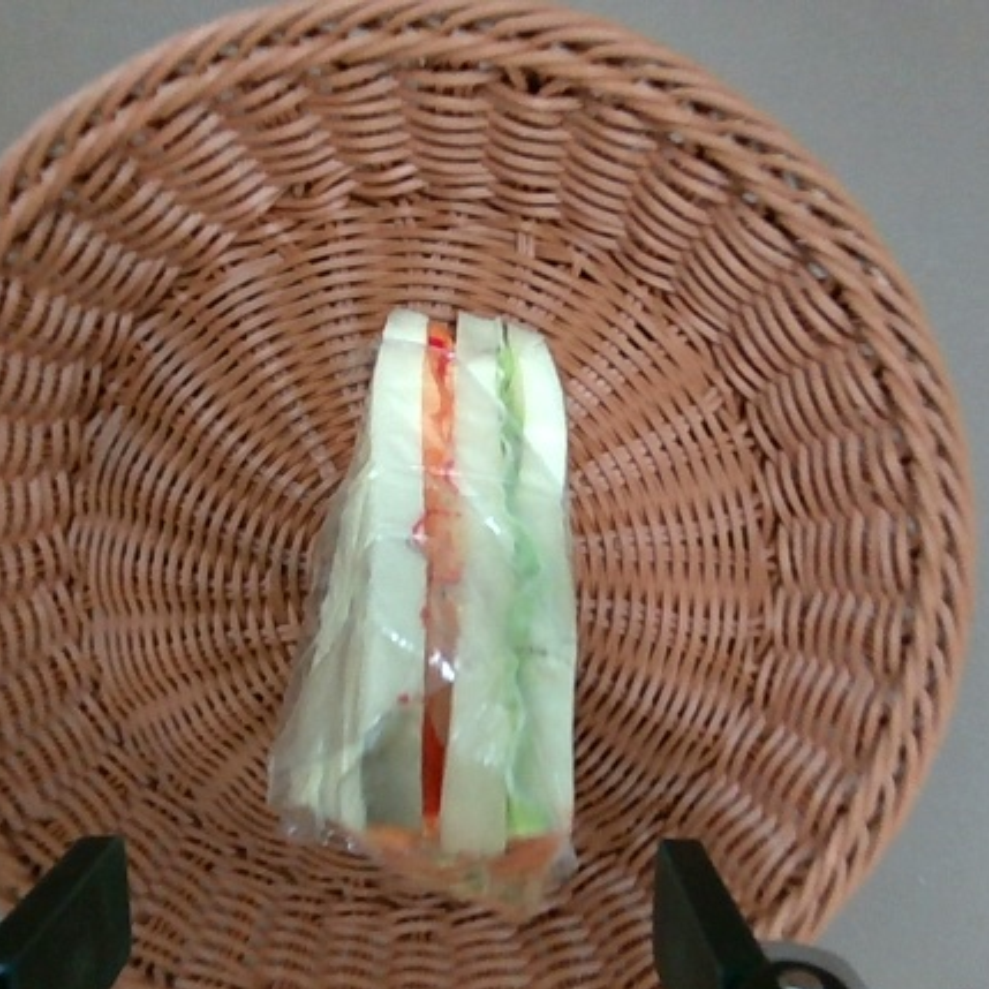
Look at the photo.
Q1. Compute the distance from the fingertips to the sandwich.
(A) 2.0 centimeters
(B) 4.7 centimeters
(C) 7.2 centimeters
(D) 3.0 centimeters
A1. (B) 4.7 centimeters

Q2. Robot self-check: advance 20 centimeters in gripper direction; still short of the basket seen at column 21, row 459?
(A) No
(B) Yes
A2. (A) No

Q3. In the wrist camera's image, what's the vertical gap between the basket and the gripper's pointing direction?
(A) down: 6.6 centimeters
(B) up: 6.6 centimeters
A3. (B) up: 6.6 centimeters

Q4. The basket sits on which side of the fingers, left or right?
(A) right
(B) left
A4. (B) left

